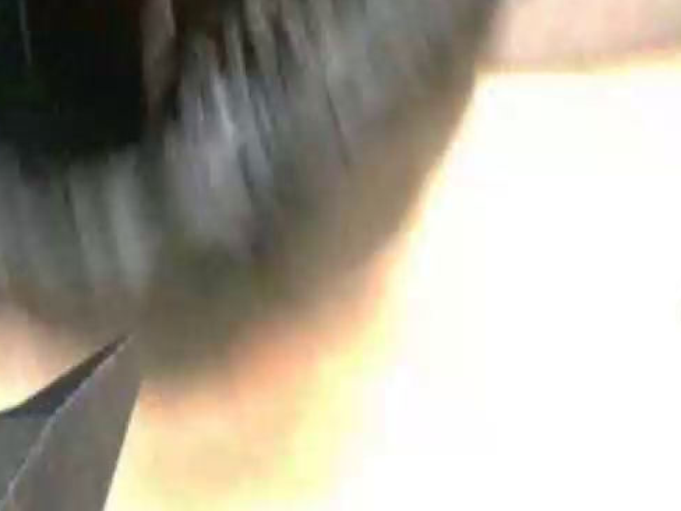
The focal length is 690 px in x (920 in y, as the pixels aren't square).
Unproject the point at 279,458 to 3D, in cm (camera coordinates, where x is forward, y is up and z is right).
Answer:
(44.9, -9.9, -3.9)

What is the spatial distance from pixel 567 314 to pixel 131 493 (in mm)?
358

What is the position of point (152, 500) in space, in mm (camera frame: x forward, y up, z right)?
(420, -111, -113)

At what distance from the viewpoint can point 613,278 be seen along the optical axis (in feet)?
2.001

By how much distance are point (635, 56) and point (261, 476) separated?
688mm

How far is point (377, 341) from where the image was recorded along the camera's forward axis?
1.729 feet

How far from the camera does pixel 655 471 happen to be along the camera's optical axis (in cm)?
47.5

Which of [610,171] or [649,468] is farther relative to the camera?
[610,171]

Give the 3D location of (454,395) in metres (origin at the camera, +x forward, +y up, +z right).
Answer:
(0.501, -0.077, 0.083)

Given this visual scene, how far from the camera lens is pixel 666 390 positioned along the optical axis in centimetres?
52.7

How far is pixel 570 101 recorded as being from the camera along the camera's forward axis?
2.682ft

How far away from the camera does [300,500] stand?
431 millimetres

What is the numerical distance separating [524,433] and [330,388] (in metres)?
0.140

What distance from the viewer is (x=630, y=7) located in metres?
0.826

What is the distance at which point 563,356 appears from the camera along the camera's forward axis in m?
0.540

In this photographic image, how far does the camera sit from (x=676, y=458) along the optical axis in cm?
48.4

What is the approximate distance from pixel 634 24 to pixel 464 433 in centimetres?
55.3

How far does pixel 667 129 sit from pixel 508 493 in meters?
0.508

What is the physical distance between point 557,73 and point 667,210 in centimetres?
21.0
